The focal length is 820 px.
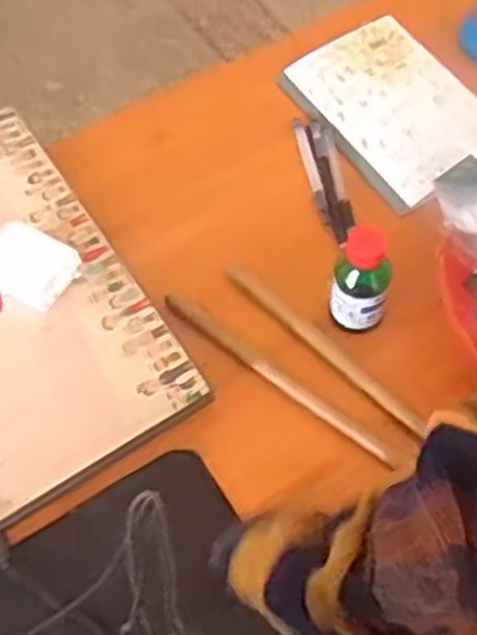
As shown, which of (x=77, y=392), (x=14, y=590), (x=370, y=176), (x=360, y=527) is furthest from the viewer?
(x=370, y=176)

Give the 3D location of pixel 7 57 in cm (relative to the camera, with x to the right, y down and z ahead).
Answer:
(-47.9, -54.6, 175.8)

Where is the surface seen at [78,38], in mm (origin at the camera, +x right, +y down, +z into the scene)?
(-335, -591, 1762)

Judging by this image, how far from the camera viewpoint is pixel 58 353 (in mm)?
619

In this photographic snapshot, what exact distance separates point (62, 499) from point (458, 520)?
0.308 meters

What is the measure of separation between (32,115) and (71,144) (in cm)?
106.7

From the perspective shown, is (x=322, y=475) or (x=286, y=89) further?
(x=286, y=89)

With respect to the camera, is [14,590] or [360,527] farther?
[14,590]

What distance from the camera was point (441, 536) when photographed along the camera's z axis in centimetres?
34.9

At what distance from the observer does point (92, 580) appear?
55.9 cm

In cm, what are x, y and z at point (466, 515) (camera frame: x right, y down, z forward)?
(10.4, 9.0, 36.4)

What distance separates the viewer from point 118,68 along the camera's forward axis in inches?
67.89

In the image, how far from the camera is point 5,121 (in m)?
0.728

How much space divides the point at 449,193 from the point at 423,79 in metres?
0.231

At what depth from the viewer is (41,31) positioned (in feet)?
5.819

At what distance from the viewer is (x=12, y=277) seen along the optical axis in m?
0.638

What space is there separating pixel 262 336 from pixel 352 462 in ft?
0.396

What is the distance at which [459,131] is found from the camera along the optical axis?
2.447ft

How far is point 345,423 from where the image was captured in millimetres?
601

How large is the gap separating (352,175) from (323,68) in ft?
0.413

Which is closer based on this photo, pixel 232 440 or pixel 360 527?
pixel 360 527

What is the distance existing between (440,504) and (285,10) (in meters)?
1.632

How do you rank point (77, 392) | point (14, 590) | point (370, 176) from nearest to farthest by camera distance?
point (14, 590), point (77, 392), point (370, 176)
